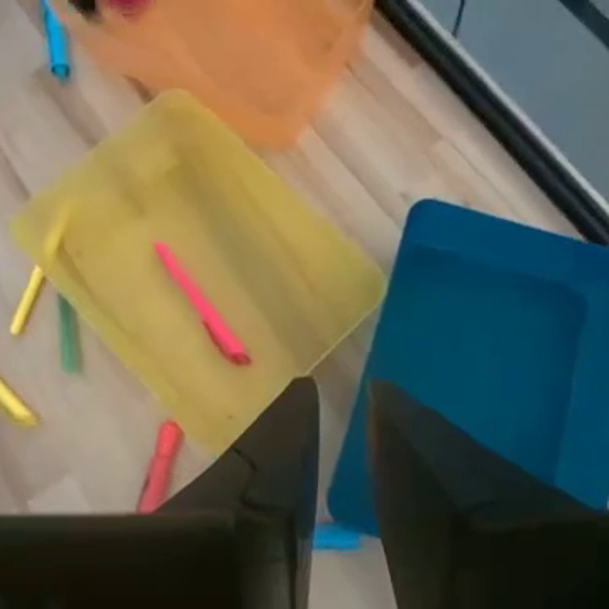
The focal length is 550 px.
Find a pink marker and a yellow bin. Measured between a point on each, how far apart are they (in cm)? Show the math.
Pink marker: pixel (227, 344), depth ~ 46.0 cm
Yellow bin: pixel (171, 185), depth ~ 51.1 cm
Gap in the image plane ~ 15.6 cm
Depth gap = 51.1 - 46.0 = 5.1 cm
Total distance = sqrt(gap in the image plane**2 + depth gap**2) = sqrt(15.6**2 + 5.1**2) = 16.4 cm
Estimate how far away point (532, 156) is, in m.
0.50
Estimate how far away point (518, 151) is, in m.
0.51
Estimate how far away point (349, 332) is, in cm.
46.5
